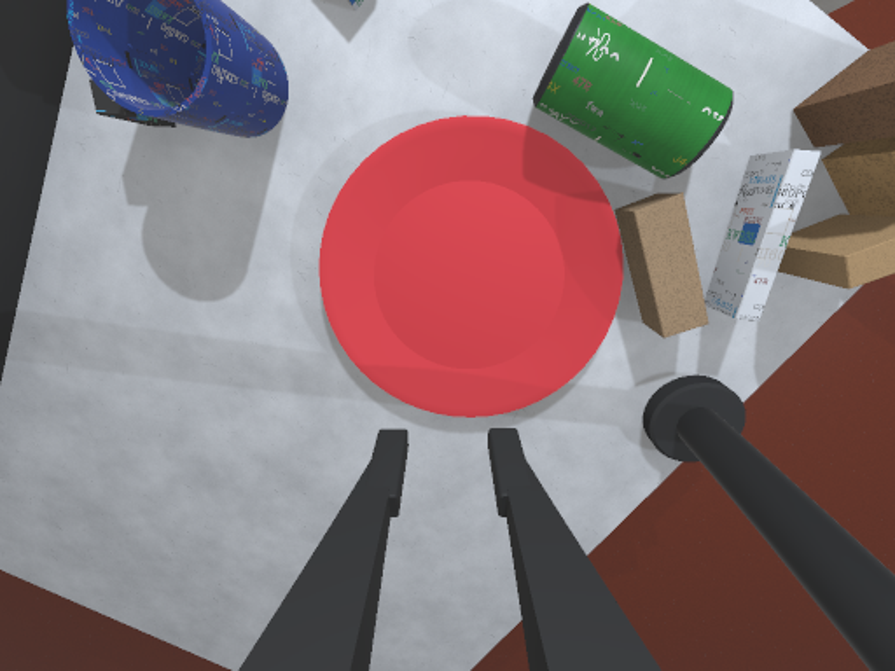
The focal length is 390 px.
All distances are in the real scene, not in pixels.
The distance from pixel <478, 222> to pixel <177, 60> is 266 mm.
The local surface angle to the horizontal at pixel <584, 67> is 14°.
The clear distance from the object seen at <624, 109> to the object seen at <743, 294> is 58 mm.
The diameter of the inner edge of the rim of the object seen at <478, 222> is 263 mm.
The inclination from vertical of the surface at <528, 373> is 72°.
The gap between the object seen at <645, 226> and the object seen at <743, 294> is 19 mm.
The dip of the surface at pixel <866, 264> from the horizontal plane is 0°.
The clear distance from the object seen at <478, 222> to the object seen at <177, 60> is 76 mm.
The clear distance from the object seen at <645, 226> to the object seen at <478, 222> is 6 mm.
